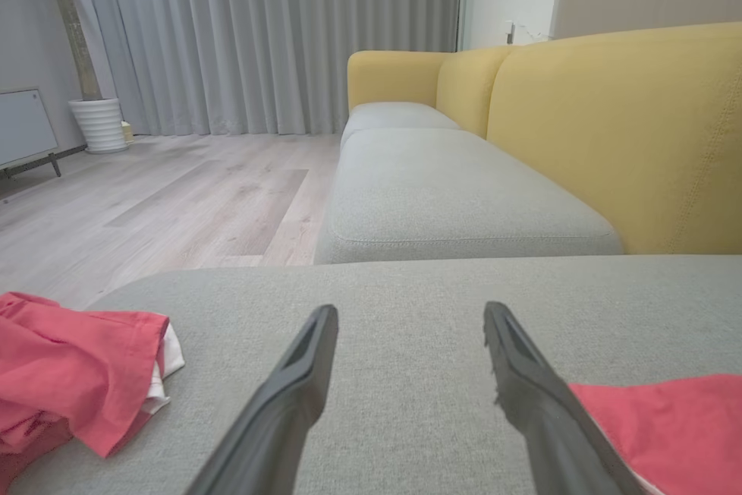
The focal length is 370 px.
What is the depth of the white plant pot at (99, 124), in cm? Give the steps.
Physical span ~ 28.2 cm
Opposite edges: (81, 128), (121, 120)
Span in pixels = sqrt((121 - 81)**2 + (128 - 120)**2) = 41 px
Distance from the camera = focal length * physical span / span in pixels = 370 * 28.2 / 41 = 254.5 cm
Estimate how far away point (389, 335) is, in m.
0.321
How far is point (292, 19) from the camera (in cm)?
310.8
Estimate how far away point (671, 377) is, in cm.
27.7
